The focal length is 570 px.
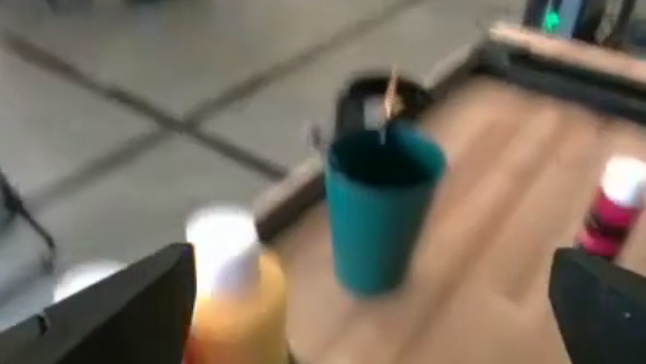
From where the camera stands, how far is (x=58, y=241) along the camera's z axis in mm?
1685

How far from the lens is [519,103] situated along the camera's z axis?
64.9cm

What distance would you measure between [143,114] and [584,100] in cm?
196.9

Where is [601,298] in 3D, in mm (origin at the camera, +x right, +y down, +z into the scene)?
(44, 19, 89)

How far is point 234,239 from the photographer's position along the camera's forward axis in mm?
217

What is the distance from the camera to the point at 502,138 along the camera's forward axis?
0.59 m

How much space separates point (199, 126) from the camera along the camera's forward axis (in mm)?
2247

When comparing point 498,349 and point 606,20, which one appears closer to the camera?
point 498,349

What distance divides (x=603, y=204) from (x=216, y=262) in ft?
0.96

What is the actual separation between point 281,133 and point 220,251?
2.03 metres

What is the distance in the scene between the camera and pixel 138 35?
9.775ft

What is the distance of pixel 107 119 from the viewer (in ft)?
7.48

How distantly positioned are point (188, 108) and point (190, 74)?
13.15 inches

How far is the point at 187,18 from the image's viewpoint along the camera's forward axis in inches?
126.36

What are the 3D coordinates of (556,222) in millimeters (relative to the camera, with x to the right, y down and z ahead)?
(201, 35, 483)

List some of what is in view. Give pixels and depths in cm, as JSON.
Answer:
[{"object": "yellow bottle", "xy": [239, 323], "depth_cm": 22.0}]

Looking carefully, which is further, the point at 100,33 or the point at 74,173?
the point at 100,33
